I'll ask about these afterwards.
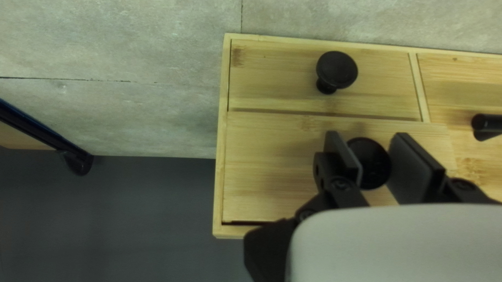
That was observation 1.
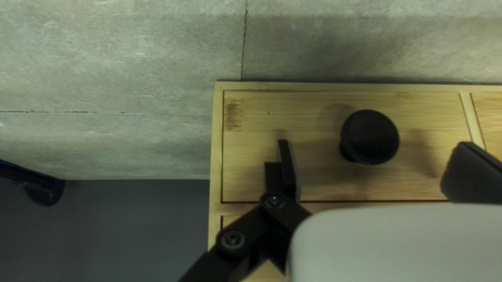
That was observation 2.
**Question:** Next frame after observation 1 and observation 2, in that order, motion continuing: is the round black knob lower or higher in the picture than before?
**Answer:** lower

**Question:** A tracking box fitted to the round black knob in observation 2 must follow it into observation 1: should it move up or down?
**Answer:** up

